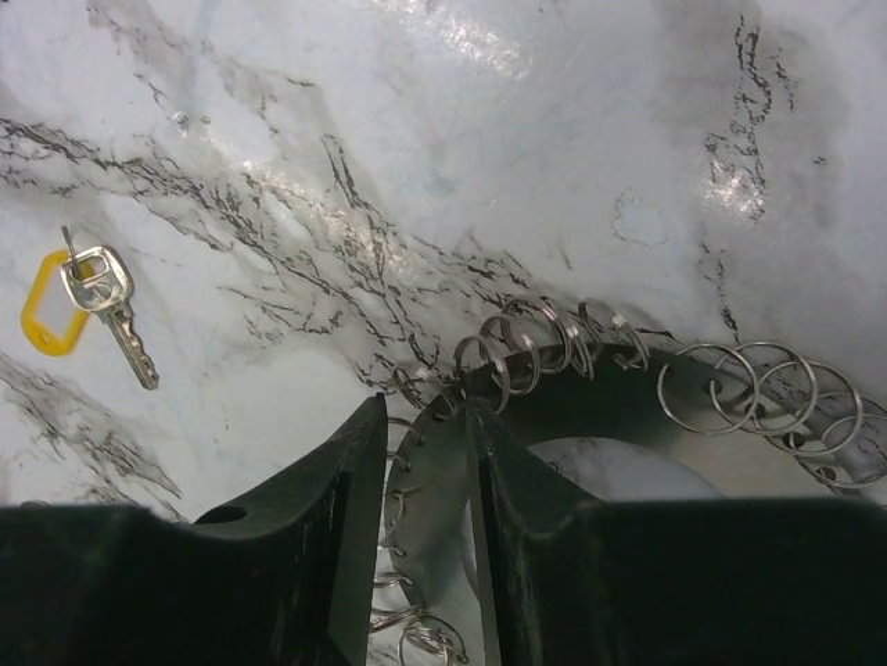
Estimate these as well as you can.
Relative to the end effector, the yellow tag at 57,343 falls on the left.
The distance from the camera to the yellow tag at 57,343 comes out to 21 cm.
